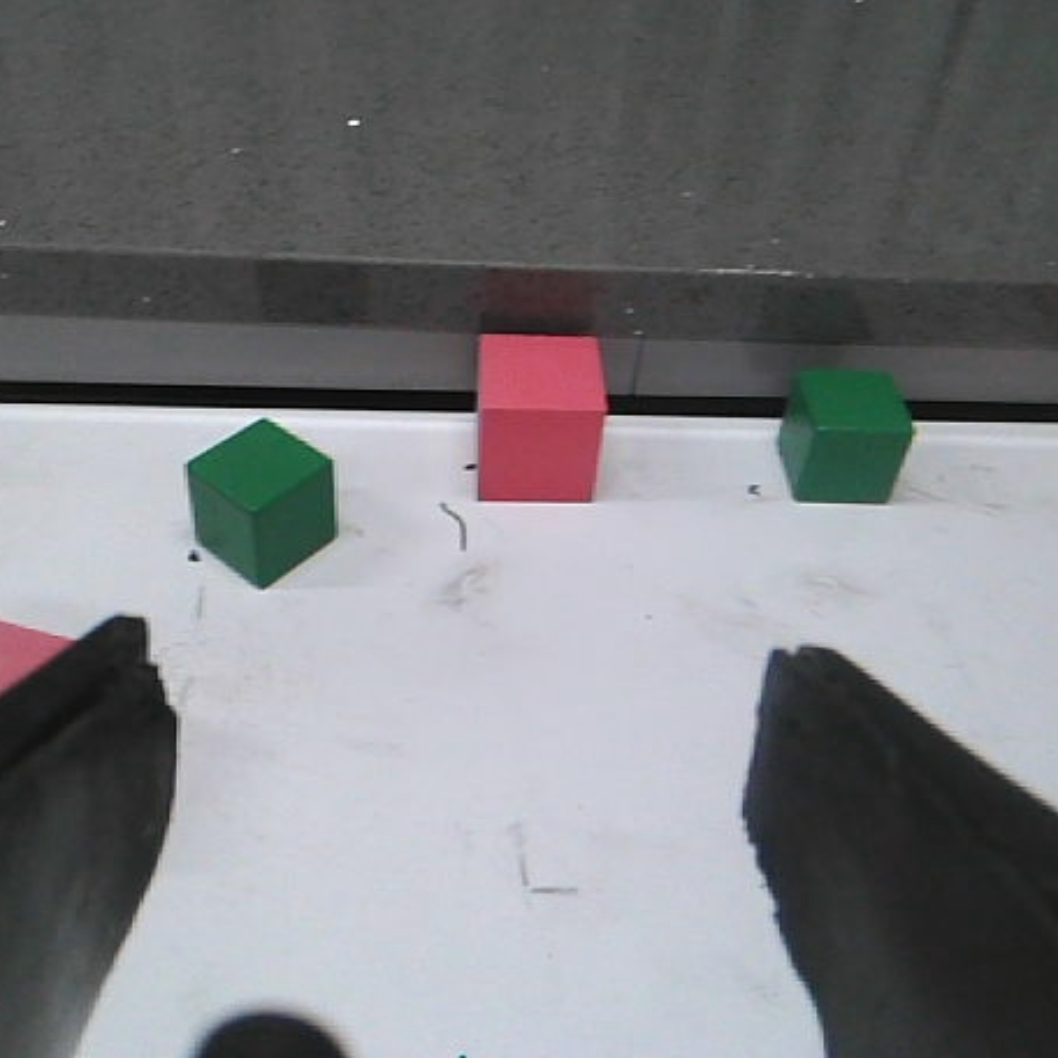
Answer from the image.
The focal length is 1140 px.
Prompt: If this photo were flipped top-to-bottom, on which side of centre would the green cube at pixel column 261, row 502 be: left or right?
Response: left

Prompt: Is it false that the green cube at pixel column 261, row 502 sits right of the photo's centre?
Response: yes

